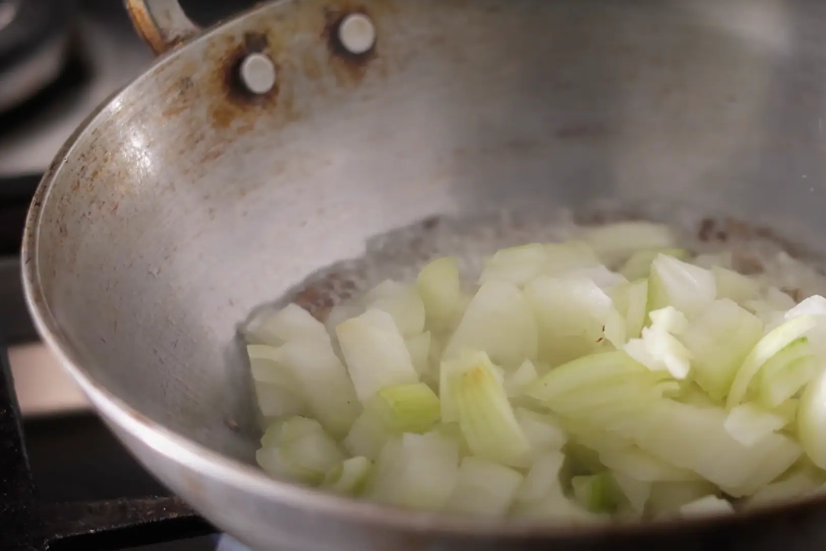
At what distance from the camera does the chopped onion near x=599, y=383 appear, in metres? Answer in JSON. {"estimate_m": 0.306}
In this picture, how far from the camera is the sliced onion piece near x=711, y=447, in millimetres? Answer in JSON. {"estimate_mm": 298}
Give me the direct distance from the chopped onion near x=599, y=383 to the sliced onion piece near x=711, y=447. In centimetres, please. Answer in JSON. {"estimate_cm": 2.6}
